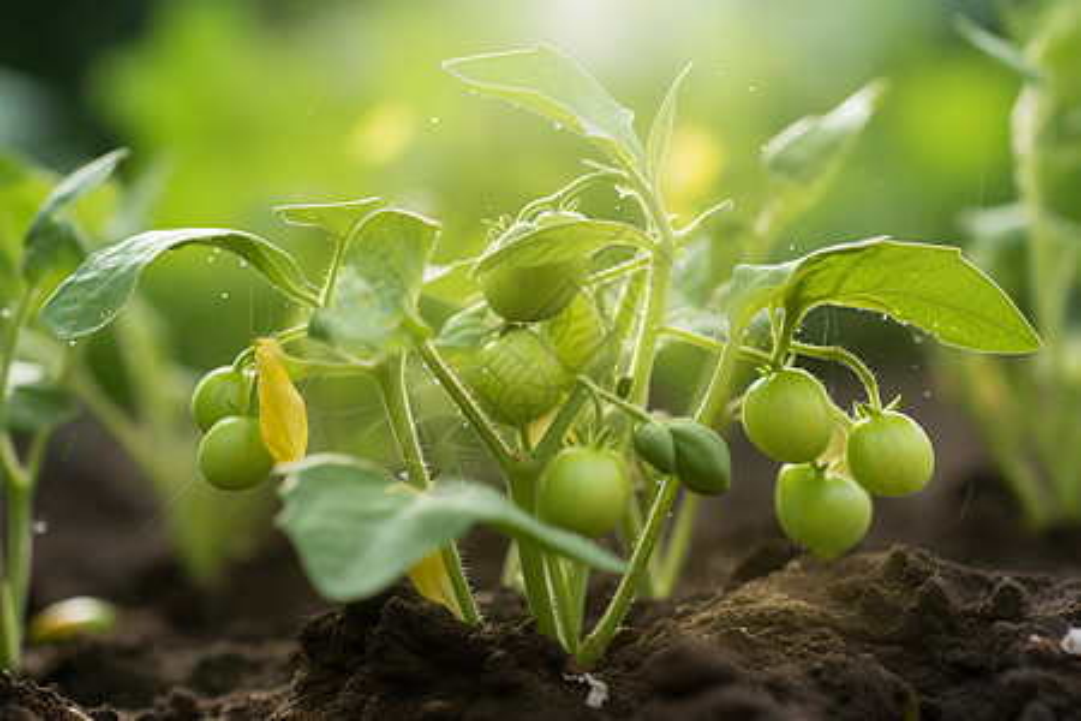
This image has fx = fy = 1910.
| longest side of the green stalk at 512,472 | 4 inches |
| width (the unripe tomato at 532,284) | 1 inch |
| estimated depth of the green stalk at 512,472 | 23 inches |
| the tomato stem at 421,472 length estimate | 3 inches |
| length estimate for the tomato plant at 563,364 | 11 inches |
